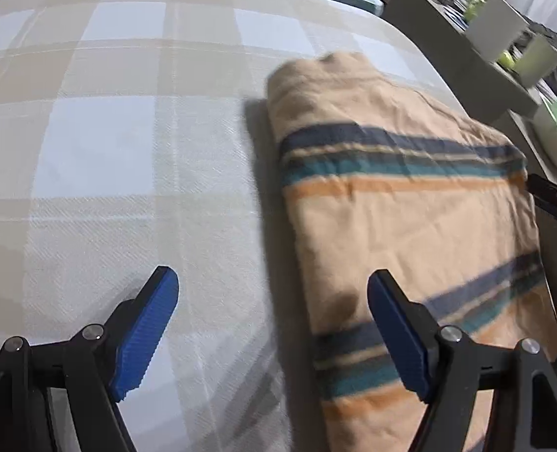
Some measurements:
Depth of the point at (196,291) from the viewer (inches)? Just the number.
5.5

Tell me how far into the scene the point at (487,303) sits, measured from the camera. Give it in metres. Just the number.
0.180

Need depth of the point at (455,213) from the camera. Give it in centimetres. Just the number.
19.7

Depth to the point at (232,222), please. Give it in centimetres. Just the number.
16.2

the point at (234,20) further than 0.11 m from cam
Yes.

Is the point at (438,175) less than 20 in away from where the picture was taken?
Yes.

